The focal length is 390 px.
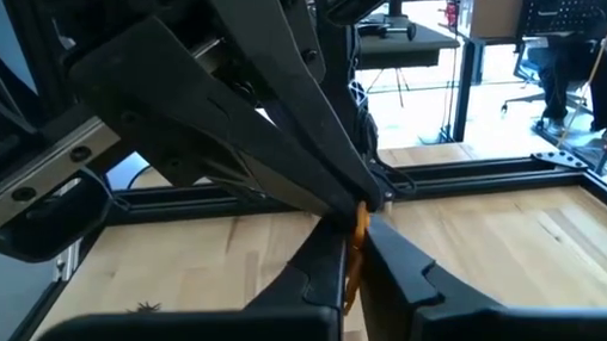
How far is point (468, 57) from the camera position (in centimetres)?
240.2

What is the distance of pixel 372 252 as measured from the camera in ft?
0.270

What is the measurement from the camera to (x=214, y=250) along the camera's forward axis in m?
0.510

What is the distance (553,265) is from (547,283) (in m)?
0.034

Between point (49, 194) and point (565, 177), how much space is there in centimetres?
66.5

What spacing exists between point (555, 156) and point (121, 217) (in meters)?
0.696

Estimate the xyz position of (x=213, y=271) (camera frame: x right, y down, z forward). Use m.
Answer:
(-0.109, 0.122, 0.476)

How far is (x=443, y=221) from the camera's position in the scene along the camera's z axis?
53.1 cm

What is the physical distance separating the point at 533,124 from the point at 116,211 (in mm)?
3002

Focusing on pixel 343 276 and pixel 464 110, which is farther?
pixel 464 110

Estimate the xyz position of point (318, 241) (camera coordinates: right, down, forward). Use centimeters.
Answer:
(0.3, 1.6, 8.6)

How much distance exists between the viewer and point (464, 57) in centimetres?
241.7

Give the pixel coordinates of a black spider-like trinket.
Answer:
(147, 305)

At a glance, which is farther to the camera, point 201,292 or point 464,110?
point 464,110

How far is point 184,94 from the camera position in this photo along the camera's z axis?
0.103 metres

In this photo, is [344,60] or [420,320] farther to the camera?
[344,60]

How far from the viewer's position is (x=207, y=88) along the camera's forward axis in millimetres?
104

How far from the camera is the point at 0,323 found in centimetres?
42.6
